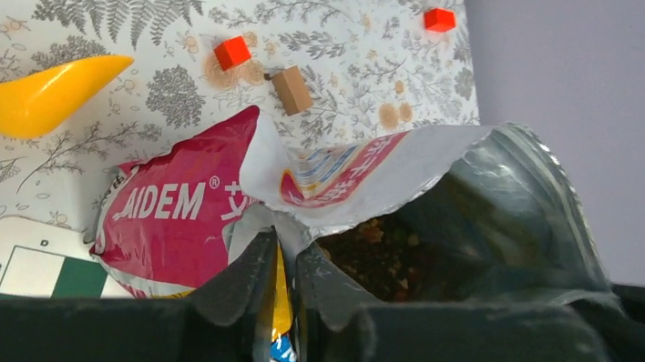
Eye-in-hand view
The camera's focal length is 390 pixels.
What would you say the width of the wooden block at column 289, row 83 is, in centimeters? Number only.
3.3
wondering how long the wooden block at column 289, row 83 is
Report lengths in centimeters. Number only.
4.9
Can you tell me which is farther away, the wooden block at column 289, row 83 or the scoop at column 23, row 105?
wooden block
